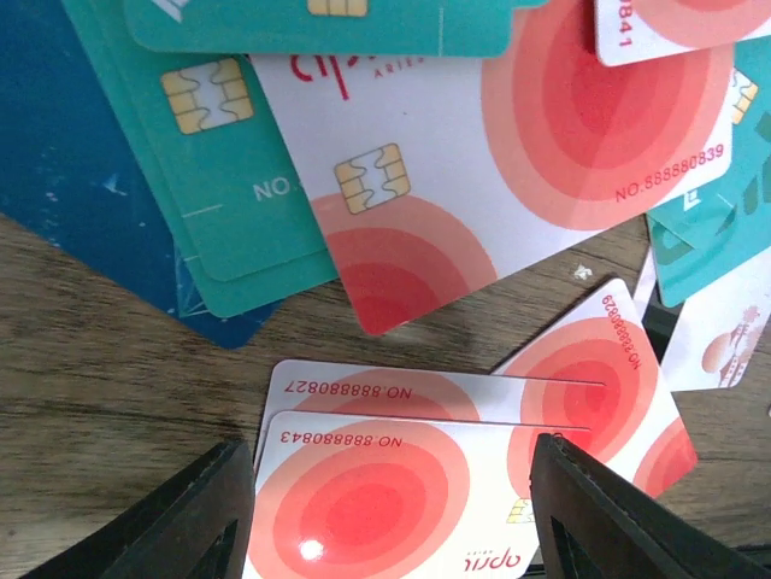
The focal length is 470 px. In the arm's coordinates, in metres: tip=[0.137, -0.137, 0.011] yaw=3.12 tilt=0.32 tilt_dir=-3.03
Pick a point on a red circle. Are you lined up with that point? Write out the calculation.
Red circle: pixel (398, 507)
Going straight down, the gripper lands at: (381, 440)
Offset right in the image: about 0.004 m
Offset up in the image: about -0.021 m
Image right, in the arm's axes = (cos(yaw), sin(yaw)) = (cos(3.12), sin(3.12)) = (-1.000, 0.022)
Image up, in the arm's axes = (-sin(yaw), cos(yaw)) = (-0.022, -1.000)
Move = offset right * image right + offset up * image up = 0.004 * (-1.000, 0.022) + (-0.021) * (-0.022, -1.000) = (-0.004, 0.021) m
Target = tip + move = (0.137, -0.137) + (-0.004, 0.021) = (0.133, -0.116) m
Distance to move = sqrt((-0.004)^2 + 0.021^2) = 0.021 m
Lined up (within 0.02 m)? 0.021 >= 0.02, so no
